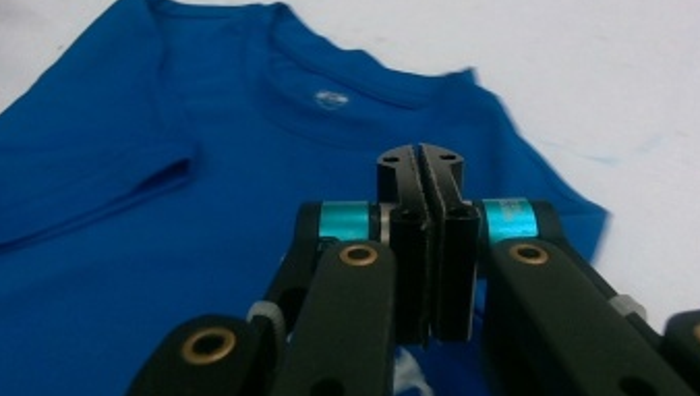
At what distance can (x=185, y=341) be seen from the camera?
60 millimetres

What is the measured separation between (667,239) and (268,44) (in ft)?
0.714

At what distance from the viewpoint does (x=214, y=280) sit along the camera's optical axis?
19.0 centimetres

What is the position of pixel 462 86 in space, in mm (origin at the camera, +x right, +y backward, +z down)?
(55, -214, -54)

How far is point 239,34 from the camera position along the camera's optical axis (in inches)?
10.19

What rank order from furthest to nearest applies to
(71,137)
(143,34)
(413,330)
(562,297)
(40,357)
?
1. (143,34)
2. (71,137)
3. (40,357)
4. (413,330)
5. (562,297)

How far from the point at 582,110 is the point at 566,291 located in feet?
0.602

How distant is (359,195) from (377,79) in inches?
2.70

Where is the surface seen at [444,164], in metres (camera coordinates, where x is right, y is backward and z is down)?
(0.024, -0.113, -0.008)

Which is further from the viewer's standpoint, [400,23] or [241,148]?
[400,23]

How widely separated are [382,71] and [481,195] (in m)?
0.088

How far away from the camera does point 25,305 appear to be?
0.641 ft

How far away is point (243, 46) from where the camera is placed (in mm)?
254

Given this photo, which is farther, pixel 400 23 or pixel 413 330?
pixel 400 23

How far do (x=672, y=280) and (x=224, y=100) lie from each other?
22.1 cm

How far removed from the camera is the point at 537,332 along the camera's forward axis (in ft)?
0.191

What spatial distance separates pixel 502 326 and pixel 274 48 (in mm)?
220

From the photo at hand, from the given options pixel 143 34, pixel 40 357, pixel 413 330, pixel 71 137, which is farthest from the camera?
pixel 143 34

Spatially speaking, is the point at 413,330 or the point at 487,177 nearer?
the point at 413,330

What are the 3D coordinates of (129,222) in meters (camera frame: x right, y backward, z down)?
(-0.100, -0.209, 0.011)

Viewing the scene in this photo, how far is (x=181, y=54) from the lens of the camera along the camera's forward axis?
0.855 ft

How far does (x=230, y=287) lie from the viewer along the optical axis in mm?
187

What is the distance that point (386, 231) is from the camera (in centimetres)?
9.0
